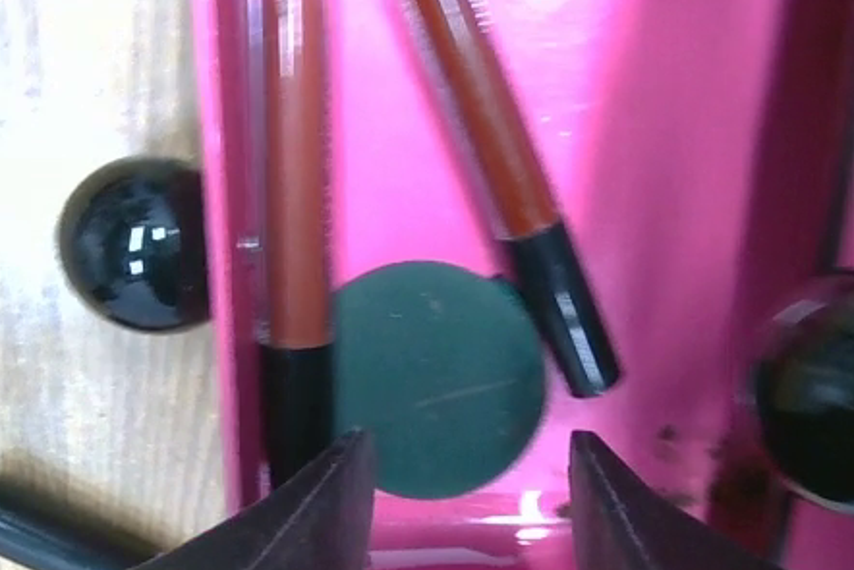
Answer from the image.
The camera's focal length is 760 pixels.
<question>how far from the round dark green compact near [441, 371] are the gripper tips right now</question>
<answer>1.8 cm</answer>
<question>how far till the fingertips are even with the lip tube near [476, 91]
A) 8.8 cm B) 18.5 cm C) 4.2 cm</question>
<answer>C</answer>
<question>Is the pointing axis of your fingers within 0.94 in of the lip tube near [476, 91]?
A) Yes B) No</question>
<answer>B</answer>
